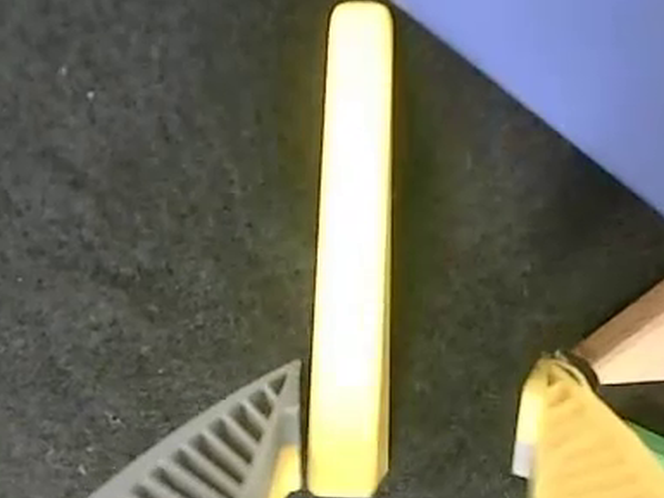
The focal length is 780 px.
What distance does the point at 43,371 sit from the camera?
0.138 metres

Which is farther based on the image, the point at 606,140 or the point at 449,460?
the point at 449,460

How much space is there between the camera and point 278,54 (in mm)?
115

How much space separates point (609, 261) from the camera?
136 millimetres

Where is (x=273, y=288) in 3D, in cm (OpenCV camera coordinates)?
(-1.0, 0.7, 13.4)

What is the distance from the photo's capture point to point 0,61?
11.3 centimetres

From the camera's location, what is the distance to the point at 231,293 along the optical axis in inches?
5.25

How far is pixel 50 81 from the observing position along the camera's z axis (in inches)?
4.53

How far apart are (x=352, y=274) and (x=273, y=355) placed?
0.104ft

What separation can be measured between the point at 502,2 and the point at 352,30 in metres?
0.021

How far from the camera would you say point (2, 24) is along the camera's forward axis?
11.0cm

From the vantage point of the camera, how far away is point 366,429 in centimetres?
11.8

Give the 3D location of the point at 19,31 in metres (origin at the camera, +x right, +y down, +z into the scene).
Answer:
(-0.043, -0.030, 0.111)

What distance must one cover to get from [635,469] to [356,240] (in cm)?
4.9

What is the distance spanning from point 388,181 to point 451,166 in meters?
0.014

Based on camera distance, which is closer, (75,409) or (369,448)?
(369,448)

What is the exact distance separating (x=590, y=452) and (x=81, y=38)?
9.0 cm

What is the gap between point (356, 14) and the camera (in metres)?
0.110

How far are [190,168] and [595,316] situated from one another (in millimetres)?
77

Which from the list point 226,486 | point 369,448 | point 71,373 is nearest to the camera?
point 226,486

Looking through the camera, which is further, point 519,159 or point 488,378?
point 488,378

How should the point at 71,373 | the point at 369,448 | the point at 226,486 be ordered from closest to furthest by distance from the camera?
the point at 226,486, the point at 369,448, the point at 71,373

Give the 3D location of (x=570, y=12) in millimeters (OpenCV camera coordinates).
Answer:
(32, -32, 107)
